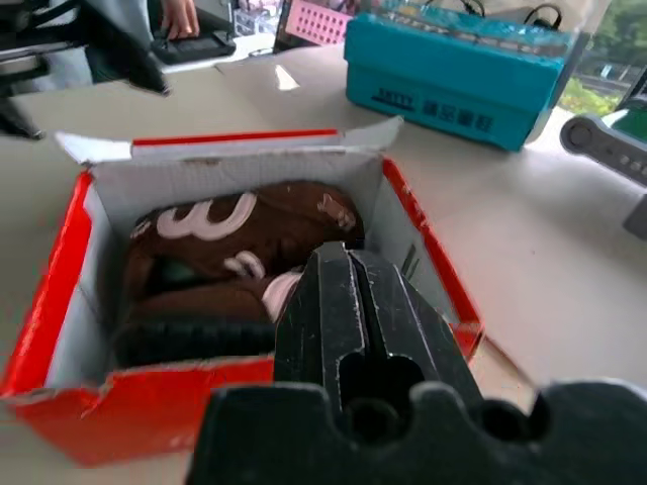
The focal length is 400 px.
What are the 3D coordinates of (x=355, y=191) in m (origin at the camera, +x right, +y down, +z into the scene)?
(0.025, -0.034, 0.265)

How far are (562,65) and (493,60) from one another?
2.37 inches

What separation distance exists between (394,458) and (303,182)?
0.209 m

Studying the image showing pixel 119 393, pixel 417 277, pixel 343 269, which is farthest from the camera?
pixel 417 277

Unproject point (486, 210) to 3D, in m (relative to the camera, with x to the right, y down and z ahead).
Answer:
(0.151, -0.028, 0.356)

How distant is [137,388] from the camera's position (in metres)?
0.135

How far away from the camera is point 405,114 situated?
18.02 inches

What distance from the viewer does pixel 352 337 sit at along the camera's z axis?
63 mm

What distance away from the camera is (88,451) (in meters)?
0.161

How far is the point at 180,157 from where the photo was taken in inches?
9.16

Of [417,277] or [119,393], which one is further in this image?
[417,277]

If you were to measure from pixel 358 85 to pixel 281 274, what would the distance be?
32.1 centimetres

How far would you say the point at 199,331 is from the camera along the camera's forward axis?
16.8cm

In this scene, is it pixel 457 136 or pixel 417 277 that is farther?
pixel 457 136

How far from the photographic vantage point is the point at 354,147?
0.250 metres

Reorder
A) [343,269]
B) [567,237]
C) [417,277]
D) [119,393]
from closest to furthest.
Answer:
[343,269], [119,393], [417,277], [567,237]

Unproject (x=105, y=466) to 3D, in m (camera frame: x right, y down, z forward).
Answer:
(-0.097, 0.102, 0.179)

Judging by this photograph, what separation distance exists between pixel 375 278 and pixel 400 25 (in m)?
0.423

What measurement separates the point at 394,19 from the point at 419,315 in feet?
1.472

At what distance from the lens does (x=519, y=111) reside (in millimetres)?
391

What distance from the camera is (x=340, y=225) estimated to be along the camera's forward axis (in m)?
0.241

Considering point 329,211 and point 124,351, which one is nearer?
point 124,351

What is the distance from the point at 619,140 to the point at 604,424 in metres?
0.360
